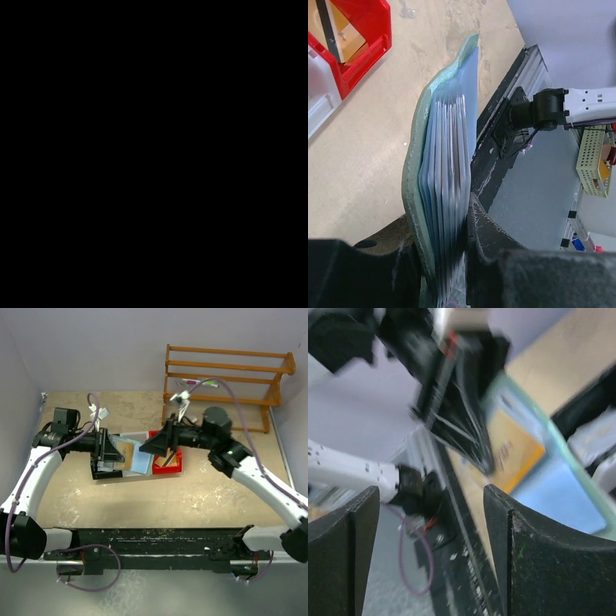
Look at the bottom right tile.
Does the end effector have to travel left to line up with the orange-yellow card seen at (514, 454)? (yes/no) no
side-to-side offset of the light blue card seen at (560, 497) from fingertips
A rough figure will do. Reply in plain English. For the light blue card seen at (560, 497): 0.10 meters to the right.
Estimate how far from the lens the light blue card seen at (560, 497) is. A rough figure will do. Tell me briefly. Close to 0.19 meters.
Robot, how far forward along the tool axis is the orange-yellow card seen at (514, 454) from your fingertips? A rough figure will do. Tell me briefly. Around 0.06 meters forward.
